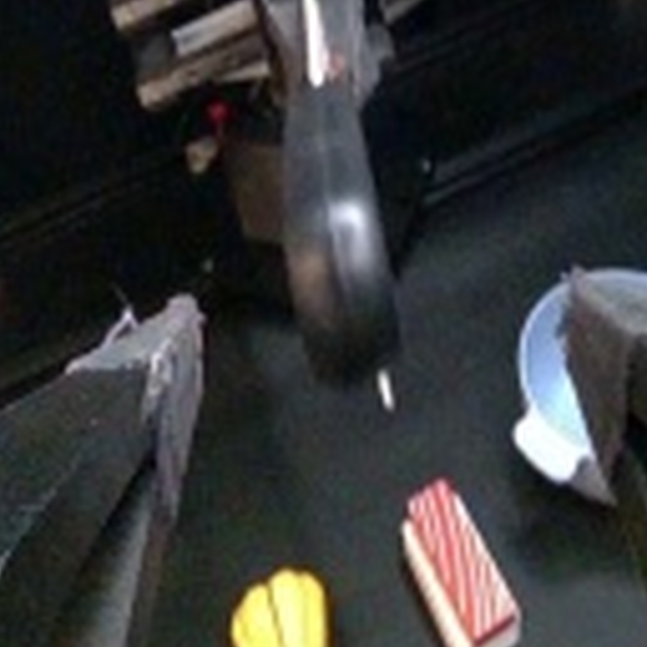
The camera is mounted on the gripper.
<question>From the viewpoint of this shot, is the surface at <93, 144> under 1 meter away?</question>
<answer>yes</answer>
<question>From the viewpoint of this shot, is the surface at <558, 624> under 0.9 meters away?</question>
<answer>yes</answer>
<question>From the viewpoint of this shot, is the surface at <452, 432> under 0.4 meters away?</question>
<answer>no</answer>
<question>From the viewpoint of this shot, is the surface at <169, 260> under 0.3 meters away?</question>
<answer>no</answer>
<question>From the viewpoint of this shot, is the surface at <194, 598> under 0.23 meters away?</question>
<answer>no</answer>
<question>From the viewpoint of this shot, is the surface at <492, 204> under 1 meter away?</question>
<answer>yes</answer>
